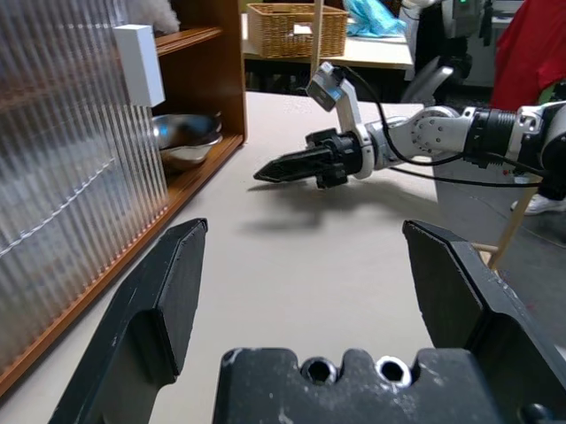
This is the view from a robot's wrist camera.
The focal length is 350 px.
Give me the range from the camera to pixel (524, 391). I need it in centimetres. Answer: 6 centimetres
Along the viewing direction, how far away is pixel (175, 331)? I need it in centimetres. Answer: 8 centimetres
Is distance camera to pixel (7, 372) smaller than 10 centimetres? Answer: no
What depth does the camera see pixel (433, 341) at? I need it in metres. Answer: 0.09 metres
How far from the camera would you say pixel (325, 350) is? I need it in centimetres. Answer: 24 centimetres
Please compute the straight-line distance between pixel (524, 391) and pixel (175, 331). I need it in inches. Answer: 3 inches
